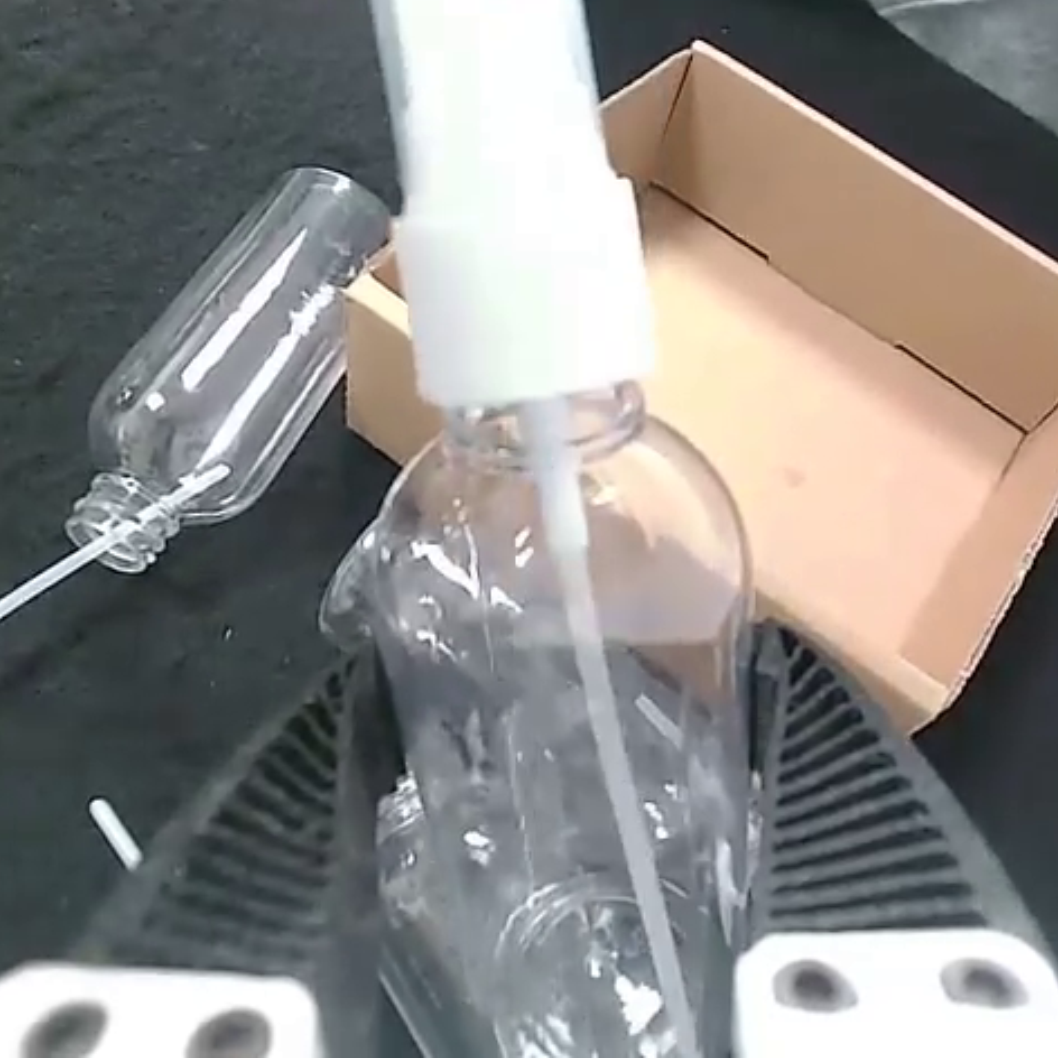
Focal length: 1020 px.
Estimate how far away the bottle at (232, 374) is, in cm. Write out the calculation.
Physical size: about 4.1 cm
Edges: (161, 316), (301, 431)
Size in the image = sqrt((301 - 161)^2 + (431 - 316)^2) = 181 px
Distance = focal length * physical size / size in the image = 1020 * 4.1 / 181 = 23.1 cm
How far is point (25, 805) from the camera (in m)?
0.205
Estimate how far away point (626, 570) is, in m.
0.114
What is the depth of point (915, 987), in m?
0.077
